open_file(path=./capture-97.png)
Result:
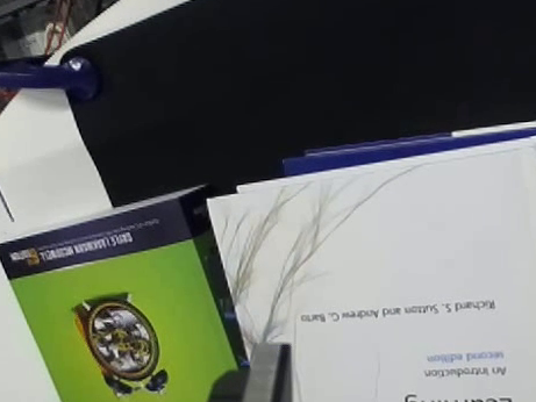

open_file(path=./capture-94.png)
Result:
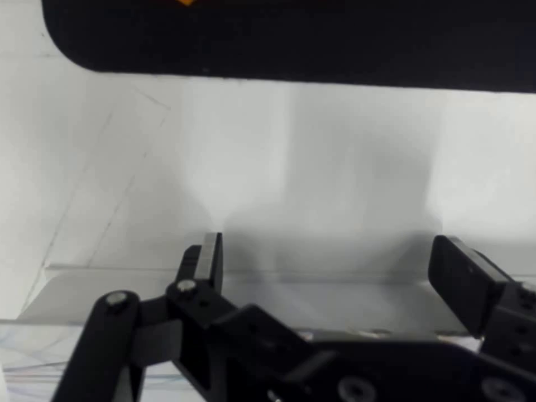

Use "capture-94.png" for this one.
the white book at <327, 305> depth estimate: 16 centimeters
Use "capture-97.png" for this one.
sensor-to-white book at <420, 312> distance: 41 centimeters
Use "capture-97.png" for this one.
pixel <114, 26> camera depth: 60 centimeters
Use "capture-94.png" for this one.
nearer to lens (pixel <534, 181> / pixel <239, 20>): Pixel <239, 20>
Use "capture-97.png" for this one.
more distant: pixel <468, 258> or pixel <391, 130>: Pixel <391, 130>
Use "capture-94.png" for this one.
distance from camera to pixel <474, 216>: 16 centimeters
